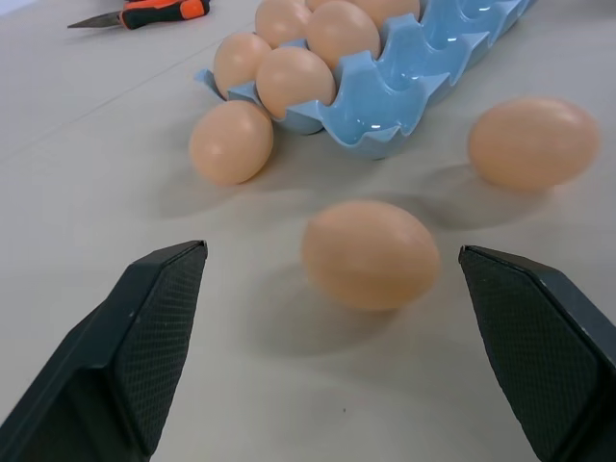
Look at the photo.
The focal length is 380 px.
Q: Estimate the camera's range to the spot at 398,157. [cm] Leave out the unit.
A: 20.3
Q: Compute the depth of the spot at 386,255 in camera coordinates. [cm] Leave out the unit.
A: 12.5
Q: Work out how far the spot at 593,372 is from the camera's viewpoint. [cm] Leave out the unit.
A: 5.8
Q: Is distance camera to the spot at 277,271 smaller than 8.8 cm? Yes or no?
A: No.
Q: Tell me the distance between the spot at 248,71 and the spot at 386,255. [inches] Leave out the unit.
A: 6.0
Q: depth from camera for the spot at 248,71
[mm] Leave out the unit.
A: 222
